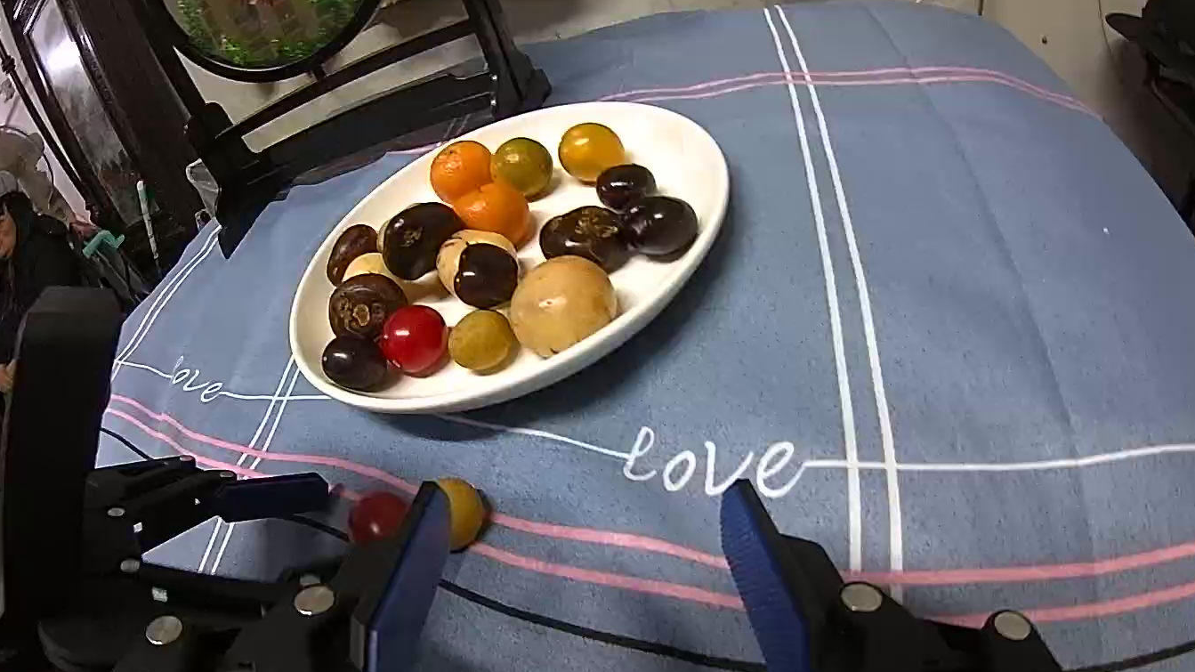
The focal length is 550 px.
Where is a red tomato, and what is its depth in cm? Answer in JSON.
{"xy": [415, 336], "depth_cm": 24.4}
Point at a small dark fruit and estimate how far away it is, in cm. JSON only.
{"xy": [623, 187], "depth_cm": 28.0}
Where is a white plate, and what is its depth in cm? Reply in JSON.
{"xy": [673, 147], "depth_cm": 29.5}
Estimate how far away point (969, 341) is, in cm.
17.5
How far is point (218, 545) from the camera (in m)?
0.235
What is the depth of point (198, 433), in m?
0.298
